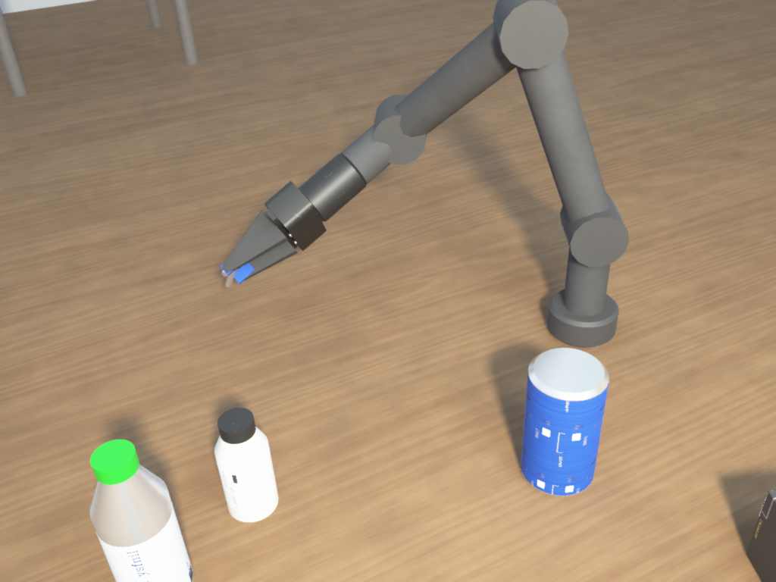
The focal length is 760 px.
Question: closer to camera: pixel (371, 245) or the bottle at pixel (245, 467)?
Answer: The bottle at pixel (245, 467) is the nearer one.

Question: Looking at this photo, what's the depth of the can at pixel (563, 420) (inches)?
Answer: 24.3 inches.

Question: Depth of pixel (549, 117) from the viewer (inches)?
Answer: 27.9 inches.

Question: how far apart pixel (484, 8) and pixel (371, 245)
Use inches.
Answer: Estimated: 50.1 inches.

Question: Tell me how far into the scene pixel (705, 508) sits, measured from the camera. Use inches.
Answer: The camera is 25.8 inches from pixel (705, 508).

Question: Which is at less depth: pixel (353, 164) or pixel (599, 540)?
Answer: Pixel (599, 540) is in front.

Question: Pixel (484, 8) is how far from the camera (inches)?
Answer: It's roughly 81.3 inches from the lens.

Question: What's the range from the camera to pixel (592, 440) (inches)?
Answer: Close to 25.1 inches.

